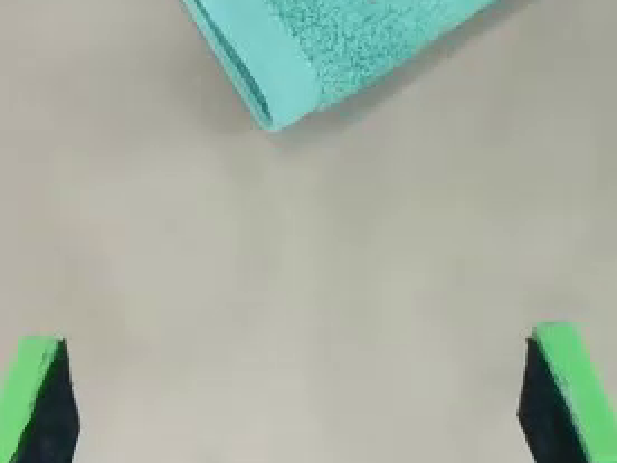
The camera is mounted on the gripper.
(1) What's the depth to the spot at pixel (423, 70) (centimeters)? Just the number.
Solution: 28.4
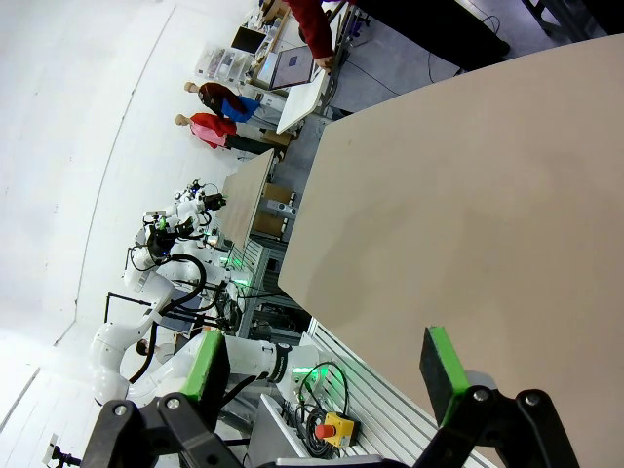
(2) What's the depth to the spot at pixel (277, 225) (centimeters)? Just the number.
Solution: 277.2
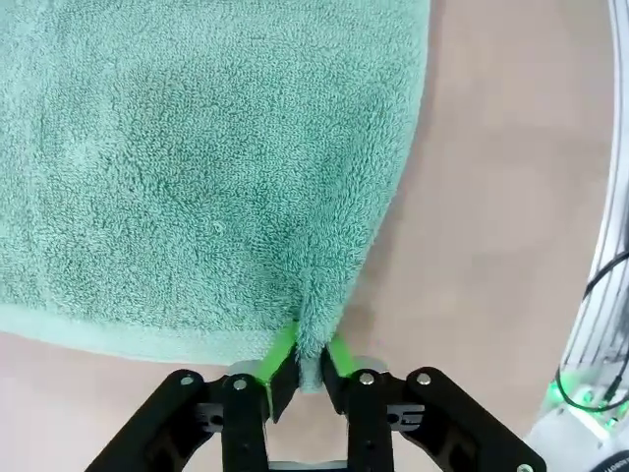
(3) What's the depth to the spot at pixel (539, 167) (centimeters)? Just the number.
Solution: 14.1
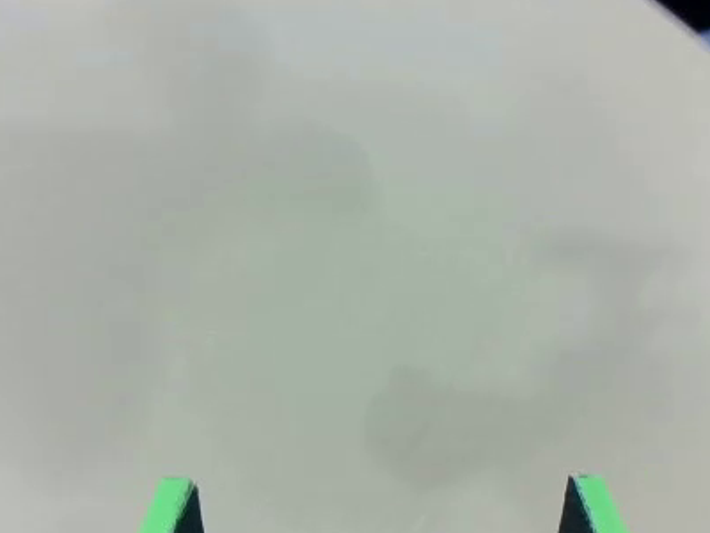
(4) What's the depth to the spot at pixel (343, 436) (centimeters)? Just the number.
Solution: 30.0
